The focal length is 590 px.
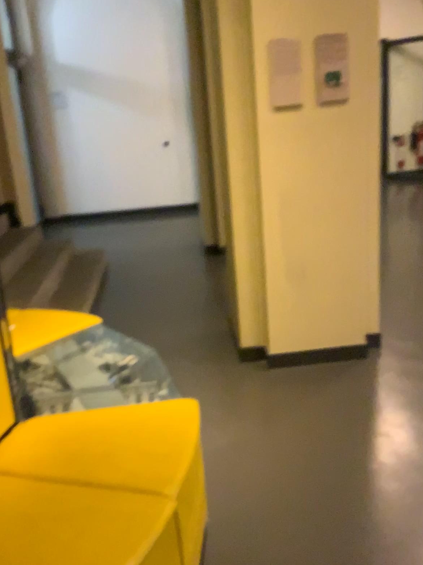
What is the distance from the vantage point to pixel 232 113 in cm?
311

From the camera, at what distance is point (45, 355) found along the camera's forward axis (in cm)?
236

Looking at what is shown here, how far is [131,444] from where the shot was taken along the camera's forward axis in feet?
5.53

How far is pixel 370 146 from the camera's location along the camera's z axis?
2.99 m

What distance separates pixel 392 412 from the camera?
271 centimetres

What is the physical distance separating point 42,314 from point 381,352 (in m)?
1.87

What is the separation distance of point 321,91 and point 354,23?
1.11ft

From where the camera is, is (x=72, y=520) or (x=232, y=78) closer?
(x=72, y=520)

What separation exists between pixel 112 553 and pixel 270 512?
3.21ft

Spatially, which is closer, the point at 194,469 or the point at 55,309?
the point at 194,469

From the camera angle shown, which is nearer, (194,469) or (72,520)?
(72,520)

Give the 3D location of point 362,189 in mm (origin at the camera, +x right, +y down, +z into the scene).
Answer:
(779, -479, 3033)

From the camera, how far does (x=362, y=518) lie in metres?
2.04

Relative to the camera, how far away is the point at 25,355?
2.31 meters

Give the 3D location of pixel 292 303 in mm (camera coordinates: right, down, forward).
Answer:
(440, 116, 3212)

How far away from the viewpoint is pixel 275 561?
190 centimetres

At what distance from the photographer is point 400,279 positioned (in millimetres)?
4479

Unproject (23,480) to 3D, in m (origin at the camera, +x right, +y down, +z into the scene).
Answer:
(-0.50, 0.52, 1.55)

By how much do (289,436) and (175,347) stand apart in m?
1.23

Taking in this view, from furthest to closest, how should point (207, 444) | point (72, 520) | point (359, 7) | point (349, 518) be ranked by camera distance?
point (359, 7), point (207, 444), point (349, 518), point (72, 520)

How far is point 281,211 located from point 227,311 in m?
1.25

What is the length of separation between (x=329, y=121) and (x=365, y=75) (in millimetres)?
273

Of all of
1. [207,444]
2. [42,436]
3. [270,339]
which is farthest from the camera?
[270,339]
